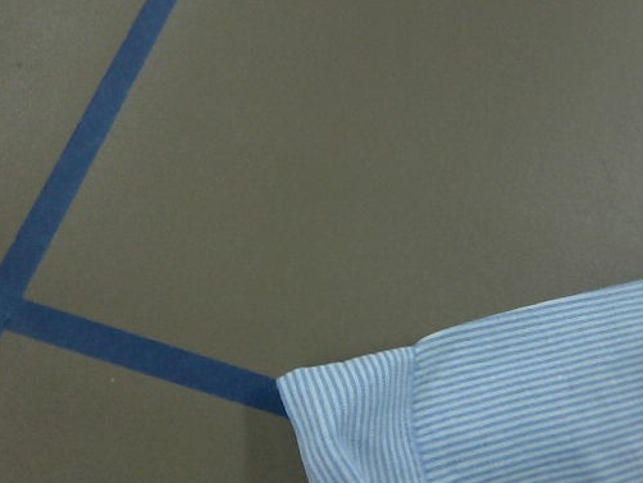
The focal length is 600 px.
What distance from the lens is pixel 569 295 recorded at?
20.7 cm

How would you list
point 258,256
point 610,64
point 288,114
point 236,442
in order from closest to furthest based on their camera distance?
point 236,442, point 258,256, point 288,114, point 610,64

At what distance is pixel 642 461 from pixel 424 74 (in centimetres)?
15.7

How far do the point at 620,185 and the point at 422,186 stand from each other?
8.2cm

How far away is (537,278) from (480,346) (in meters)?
0.04

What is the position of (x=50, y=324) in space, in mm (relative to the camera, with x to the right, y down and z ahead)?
(-79, 24, 177)

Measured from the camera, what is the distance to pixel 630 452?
18.6 cm

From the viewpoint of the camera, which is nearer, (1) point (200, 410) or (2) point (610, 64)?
(1) point (200, 410)

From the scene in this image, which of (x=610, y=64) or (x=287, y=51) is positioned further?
(x=610, y=64)

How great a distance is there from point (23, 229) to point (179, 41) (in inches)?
3.40

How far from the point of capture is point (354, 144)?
0.21m

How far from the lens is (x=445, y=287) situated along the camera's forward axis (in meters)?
0.20

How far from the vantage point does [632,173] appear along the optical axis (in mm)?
230

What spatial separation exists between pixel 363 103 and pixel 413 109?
0.063 ft

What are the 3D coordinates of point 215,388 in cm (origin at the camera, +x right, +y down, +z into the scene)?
(-3.1, 4.4, 17.8)

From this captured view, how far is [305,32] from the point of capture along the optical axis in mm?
230

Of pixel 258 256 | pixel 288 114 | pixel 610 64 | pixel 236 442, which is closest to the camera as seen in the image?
pixel 236 442

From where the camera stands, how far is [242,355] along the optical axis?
0.18 meters

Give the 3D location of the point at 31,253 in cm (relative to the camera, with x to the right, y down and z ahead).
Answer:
(-8.7, 0.3, 18.4)

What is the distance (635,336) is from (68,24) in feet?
0.74

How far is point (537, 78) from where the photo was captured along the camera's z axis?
240 mm

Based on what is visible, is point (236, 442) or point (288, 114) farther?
point (288, 114)

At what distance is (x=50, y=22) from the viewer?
21.4 cm
